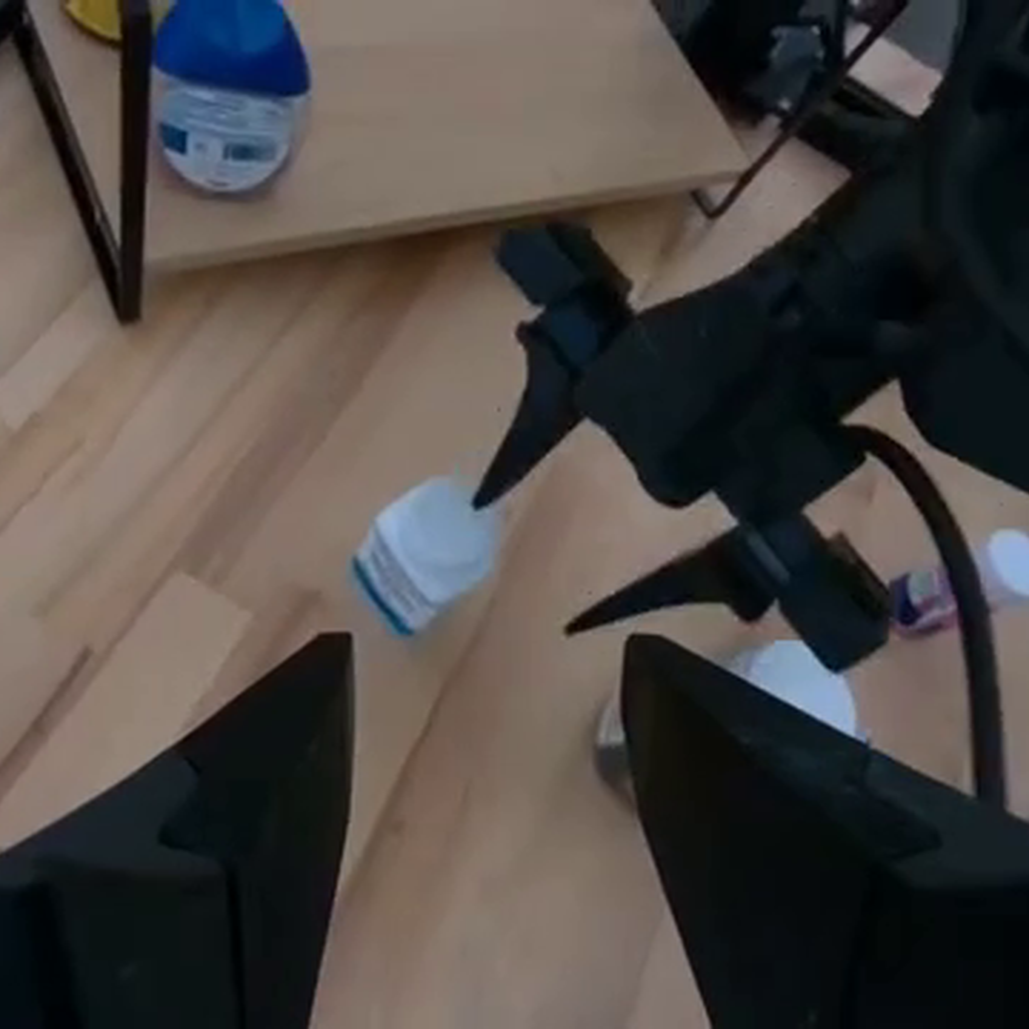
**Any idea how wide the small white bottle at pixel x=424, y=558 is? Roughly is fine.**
5 cm

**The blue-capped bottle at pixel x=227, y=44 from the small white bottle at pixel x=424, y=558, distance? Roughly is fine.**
23 cm

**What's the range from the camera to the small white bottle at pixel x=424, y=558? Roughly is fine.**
37 cm

